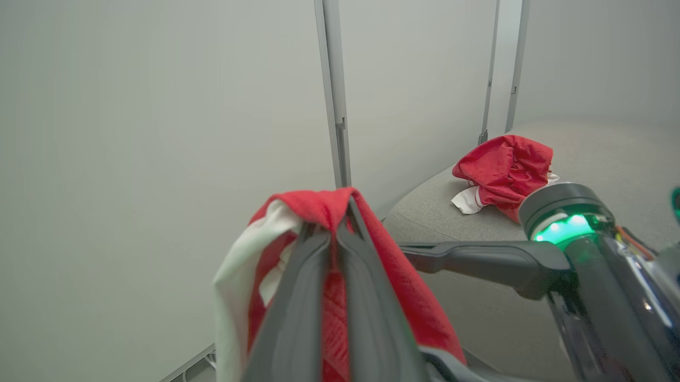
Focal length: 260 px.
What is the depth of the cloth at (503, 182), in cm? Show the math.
Actual size ≈ 13.6 cm
Opposite edges: (499, 209), (511, 135)
Size in the image = sqrt((511 - 499)^2 + (209 - 135)^2) = 75 px
Distance from the camera = focal length * actual size / size in the image = 260 * 13.6 / 75 = 47.1 cm
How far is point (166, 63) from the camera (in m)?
0.429
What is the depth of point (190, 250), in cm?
52.8
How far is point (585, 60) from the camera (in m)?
1.054
